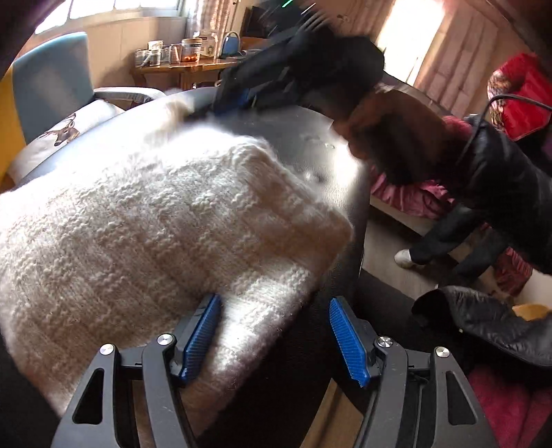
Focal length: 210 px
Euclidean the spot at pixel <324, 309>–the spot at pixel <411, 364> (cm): 11.2
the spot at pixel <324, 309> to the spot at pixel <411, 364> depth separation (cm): 11.1
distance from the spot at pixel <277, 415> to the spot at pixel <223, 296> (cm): 9.8
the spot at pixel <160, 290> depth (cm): 10.9
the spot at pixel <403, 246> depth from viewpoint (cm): 111.2
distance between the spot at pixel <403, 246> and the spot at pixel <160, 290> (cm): 130.8
